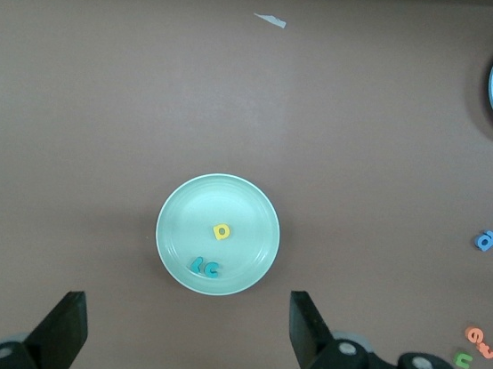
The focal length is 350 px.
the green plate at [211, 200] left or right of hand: Right.
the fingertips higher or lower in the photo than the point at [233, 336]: Higher.
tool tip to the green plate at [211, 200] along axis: 40.1 cm.
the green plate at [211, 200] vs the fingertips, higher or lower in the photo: Higher.
